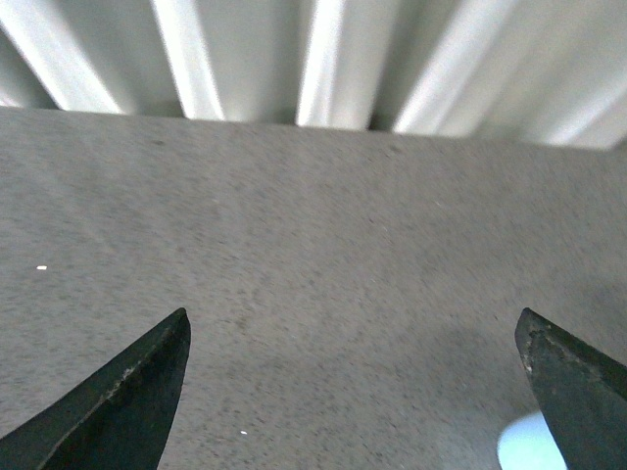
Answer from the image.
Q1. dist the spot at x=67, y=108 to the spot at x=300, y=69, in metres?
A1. around 0.29 metres

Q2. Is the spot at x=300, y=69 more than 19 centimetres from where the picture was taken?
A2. yes

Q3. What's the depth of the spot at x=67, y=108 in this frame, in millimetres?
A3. around 475 millimetres

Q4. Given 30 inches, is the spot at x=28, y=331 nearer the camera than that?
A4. yes

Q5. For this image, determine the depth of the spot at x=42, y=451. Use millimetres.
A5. around 57 millimetres

